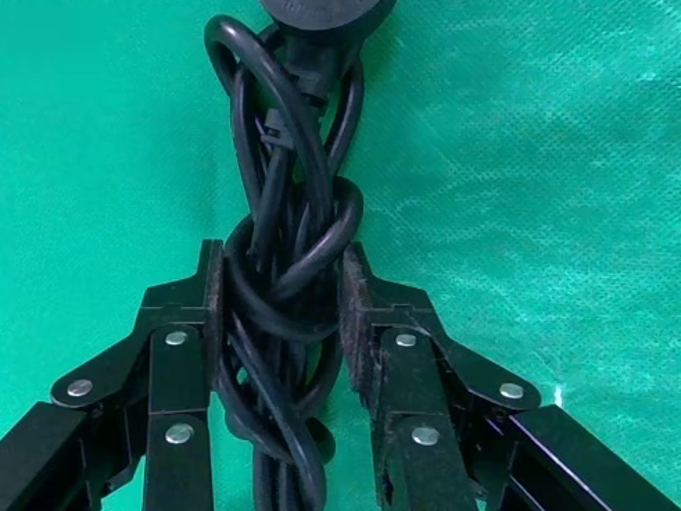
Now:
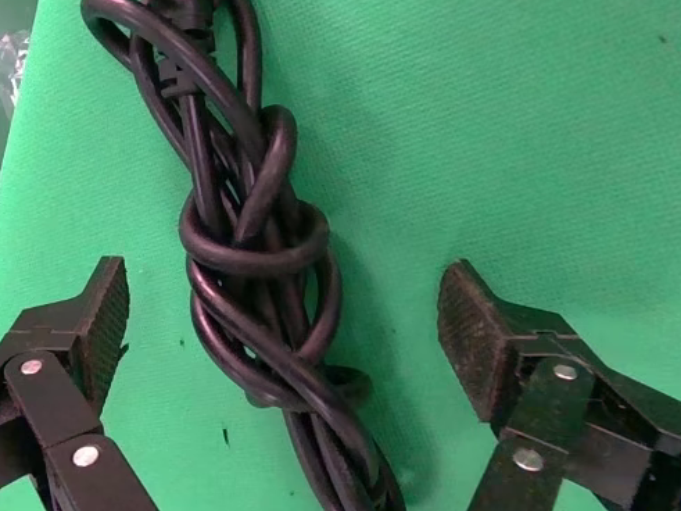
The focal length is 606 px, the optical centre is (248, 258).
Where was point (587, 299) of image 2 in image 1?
[40, 275]
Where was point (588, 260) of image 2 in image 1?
[28, 250]
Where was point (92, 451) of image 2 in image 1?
on the gripper
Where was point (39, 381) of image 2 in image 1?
on the gripper
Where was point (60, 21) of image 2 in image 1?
out of view
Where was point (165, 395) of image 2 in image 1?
out of view
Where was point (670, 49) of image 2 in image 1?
out of view
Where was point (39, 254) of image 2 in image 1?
out of view
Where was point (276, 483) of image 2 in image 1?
out of view
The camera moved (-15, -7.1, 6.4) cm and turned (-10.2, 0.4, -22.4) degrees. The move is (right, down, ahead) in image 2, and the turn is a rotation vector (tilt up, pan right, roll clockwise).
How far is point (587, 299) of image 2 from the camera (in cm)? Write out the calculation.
In image 1: (40, 275)
Lens distortion: small
Without the rotation = (40, 275) rotated by (10.2, -0.4, 22.4) degrees = (61, 85)
Parallax in x = 61 − 587 = -526 px
Pixels from centre = 61 − 248 = -187 px
Depth = (focal length × move right − pixels from centre × move ahead) / parallax = (606 × (-15) − (-187) × 6.4) / (-526) = (-9090 − (-1196.8)) / (-526) = -7893.2 / (-526) = 15.0 cm
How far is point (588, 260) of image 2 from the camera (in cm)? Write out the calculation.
In image 1: (28, 250)
Lens distortion: small
Without the rotation = (28, 250) rotated by (10.2, -0.4, 22.4) degrees = (58, 55)
Parallax in x = 58 − 588 = -530 px
Pixels from centre = 58 − 248 = -190 px
Depth = (focal length × move right − pixels from centre × move ahead) / parallax = (606 × (-15) − (-190) × 6.4) / (-530) = (-9090 − (-1216)) / (-530) = -7874 / (-530) = 14.9 cm
